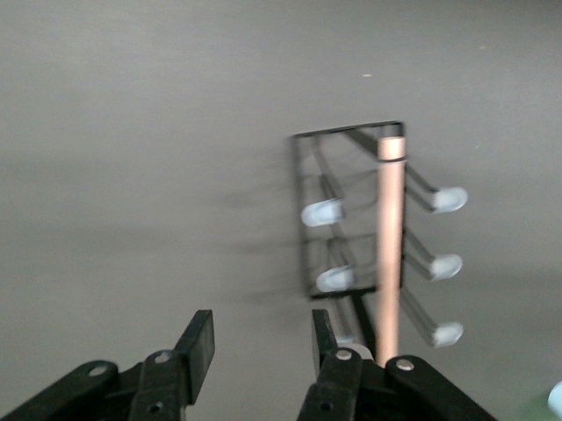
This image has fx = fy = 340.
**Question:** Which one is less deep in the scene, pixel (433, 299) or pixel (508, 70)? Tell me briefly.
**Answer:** Between pixel (433, 299) and pixel (508, 70), the lens is nearest to pixel (508, 70).

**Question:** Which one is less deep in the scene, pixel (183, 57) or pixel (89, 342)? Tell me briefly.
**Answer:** Between pixel (183, 57) and pixel (89, 342), the lens is nearest to pixel (183, 57).

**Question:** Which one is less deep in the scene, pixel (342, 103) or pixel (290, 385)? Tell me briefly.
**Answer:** Between pixel (342, 103) and pixel (290, 385), the lens is nearest to pixel (342, 103).

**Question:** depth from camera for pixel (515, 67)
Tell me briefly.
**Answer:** Pixel (515, 67) is at a depth of 38.9 centimetres.

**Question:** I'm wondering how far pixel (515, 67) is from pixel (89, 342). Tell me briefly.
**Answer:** In the real scene, pixel (89, 342) and pixel (515, 67) are separated by 67.4 centimetres, point to point.

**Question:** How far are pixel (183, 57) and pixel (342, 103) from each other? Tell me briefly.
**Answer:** Straight-line distance, pixel (183, 57) to pixel (342, 103): 18.8 centimetres.

